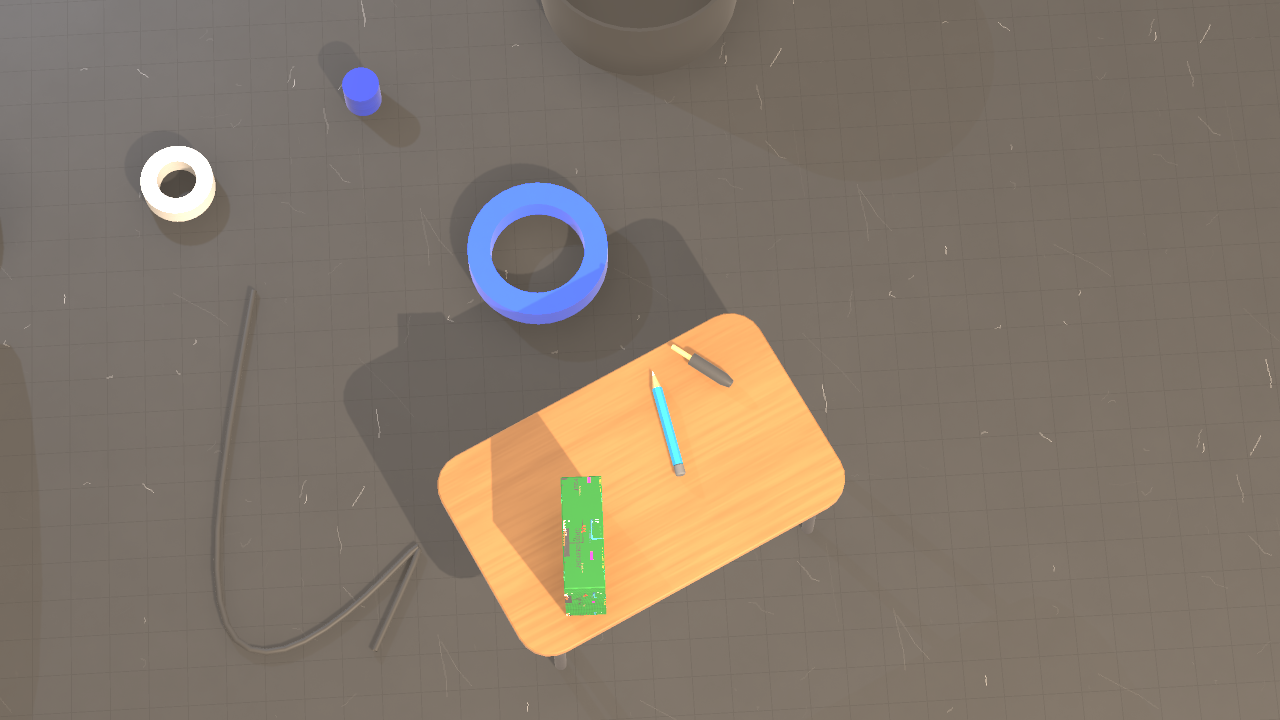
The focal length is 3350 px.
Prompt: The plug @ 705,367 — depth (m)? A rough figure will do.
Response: I'd estimate 2.5 m.

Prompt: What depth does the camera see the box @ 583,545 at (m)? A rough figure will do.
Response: It's 2.4 m away.

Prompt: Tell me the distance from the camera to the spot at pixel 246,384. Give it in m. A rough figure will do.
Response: The spot at pixel 246,384 sits about 2.7 m away.

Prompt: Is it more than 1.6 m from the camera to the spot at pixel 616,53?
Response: Yes.

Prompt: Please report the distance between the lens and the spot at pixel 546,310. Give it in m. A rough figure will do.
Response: Close to 2.7 m.

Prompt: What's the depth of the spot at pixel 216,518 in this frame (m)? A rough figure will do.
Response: Estimated at 2.6 m.

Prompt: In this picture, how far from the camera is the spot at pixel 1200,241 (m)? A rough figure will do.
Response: Its depth is about 2.7 m.

